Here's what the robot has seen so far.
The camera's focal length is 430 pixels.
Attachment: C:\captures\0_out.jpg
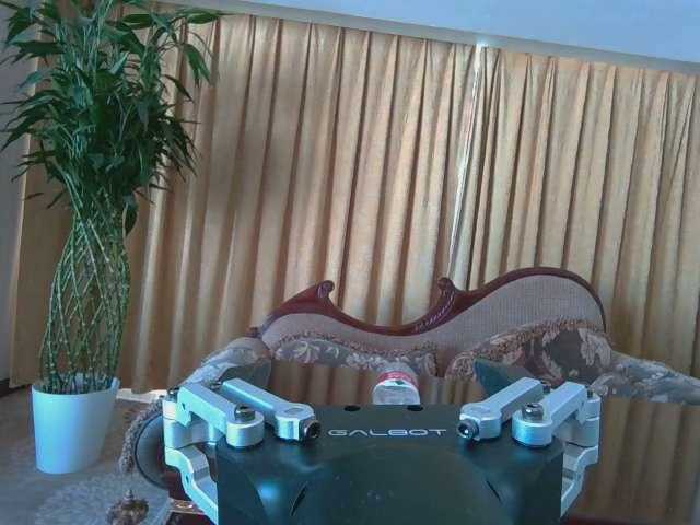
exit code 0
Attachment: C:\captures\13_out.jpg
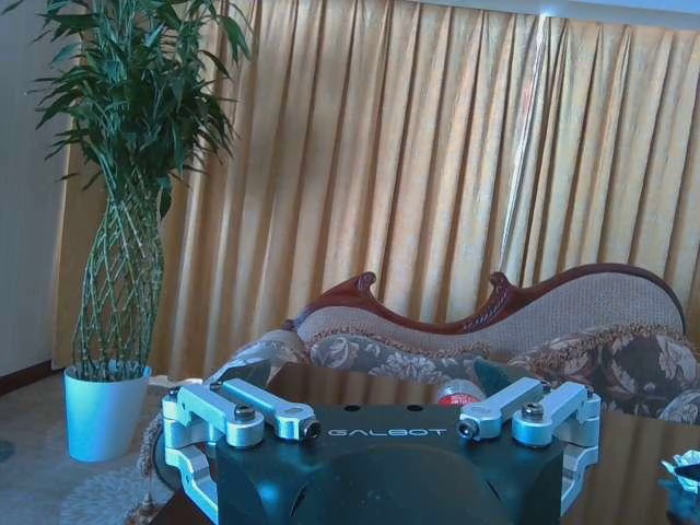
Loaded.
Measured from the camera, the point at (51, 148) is 2.21 metres away.
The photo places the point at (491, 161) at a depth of 2.32 metres.
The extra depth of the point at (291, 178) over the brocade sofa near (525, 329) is 0.62 metres.
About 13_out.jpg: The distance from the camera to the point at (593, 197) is 2.35 metres.
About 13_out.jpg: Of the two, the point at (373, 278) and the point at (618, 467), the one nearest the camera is the point at (618, 467).
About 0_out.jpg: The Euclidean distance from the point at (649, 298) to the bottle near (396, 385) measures 2.72 metres.
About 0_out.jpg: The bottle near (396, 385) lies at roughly 0.60 metres from the camera.
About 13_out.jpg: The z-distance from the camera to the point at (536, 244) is 2.37 metres.
